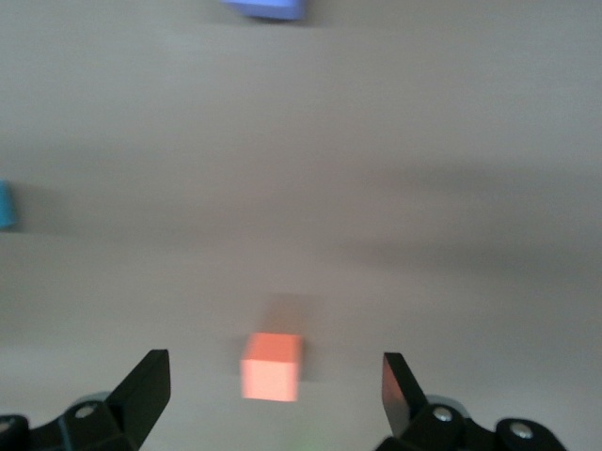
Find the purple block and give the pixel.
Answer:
(265, 8)

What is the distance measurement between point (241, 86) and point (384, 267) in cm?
27.6

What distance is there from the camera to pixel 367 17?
1.206 feet

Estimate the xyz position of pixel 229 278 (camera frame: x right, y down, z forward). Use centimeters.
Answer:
(-10.0, 7.0, 49.1)

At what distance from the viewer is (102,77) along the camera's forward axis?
1.349ft

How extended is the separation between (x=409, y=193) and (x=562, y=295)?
0.240m

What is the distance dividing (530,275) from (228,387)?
455 mm

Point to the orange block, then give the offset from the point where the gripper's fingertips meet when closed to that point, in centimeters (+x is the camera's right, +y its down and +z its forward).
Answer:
(271, 366), offset (-3.0, 11.9, 29.8)

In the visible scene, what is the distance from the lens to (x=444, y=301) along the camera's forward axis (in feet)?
1.554

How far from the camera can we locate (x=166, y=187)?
0.452 meters

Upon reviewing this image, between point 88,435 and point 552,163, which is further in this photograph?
point 552,163

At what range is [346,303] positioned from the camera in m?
0.488

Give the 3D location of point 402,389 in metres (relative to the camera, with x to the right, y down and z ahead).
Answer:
(0.032, 0.053, 0.118)

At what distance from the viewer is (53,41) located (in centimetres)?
40.2

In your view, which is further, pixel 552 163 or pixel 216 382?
pixel 216 382

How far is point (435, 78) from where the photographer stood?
382mm

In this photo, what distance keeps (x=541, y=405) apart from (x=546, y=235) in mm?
267

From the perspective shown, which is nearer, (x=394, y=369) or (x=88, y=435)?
(x=88, y=435)

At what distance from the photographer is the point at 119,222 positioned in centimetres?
47.5
